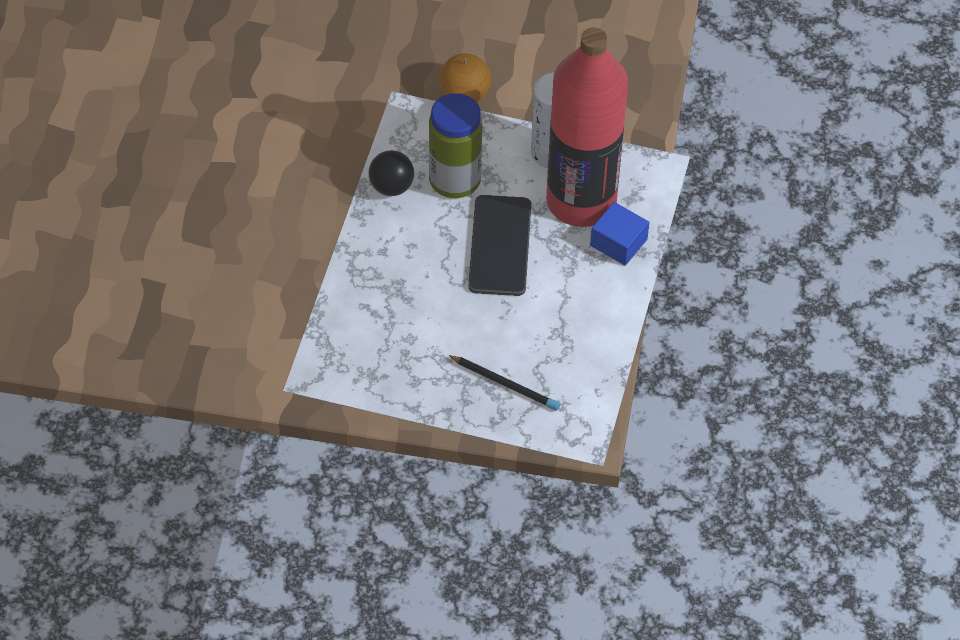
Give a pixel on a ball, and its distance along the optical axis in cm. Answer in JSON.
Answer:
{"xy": [391, 173], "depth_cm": 339.9}

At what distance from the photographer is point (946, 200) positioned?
4238 mm

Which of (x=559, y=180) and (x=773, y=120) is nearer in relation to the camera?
(x=559, y=180)

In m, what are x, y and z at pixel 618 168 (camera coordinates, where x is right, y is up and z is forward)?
(0.168, 0.184, 3.367)

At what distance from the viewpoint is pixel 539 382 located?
3294 millimetres

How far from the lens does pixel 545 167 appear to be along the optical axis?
346.6cm

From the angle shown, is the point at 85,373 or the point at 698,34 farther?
the point at 698,34

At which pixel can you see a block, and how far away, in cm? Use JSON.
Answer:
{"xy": [619, 233], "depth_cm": 336.8}

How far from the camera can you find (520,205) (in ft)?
11.25

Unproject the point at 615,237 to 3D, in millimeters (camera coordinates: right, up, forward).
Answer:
(164, 100, 3365)

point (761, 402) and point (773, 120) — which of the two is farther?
point (773, 120)

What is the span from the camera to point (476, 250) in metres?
3.39

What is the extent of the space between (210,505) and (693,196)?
2.933 feet

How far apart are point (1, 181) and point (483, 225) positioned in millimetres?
602

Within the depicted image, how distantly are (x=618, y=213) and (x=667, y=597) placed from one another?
0.70 meters

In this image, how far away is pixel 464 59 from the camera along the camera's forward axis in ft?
11.40

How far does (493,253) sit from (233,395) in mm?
368

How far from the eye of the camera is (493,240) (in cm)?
339.8

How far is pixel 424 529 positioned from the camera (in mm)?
3905
